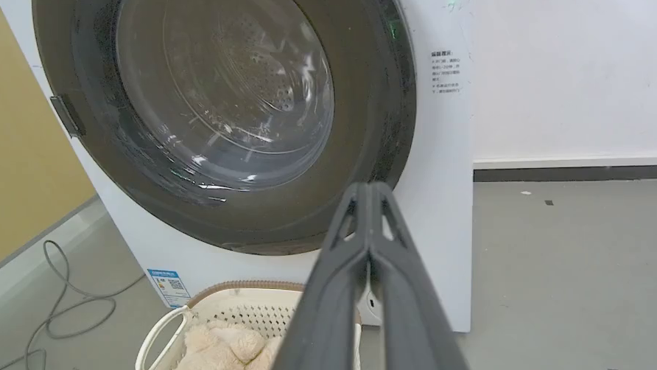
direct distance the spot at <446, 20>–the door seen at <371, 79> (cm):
9.6
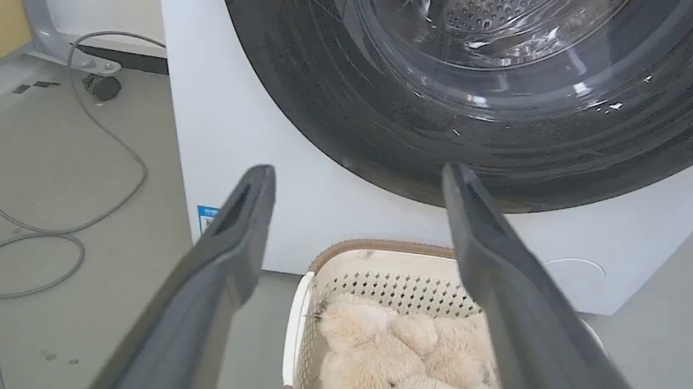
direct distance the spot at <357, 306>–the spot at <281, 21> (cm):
30.7
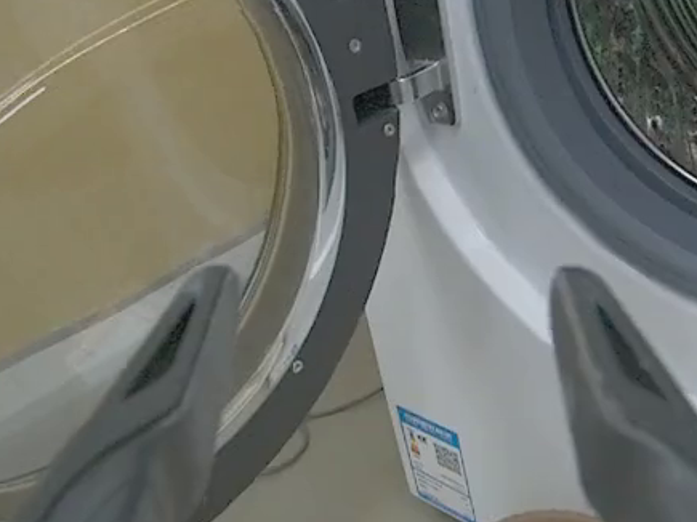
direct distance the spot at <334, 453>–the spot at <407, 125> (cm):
47.9
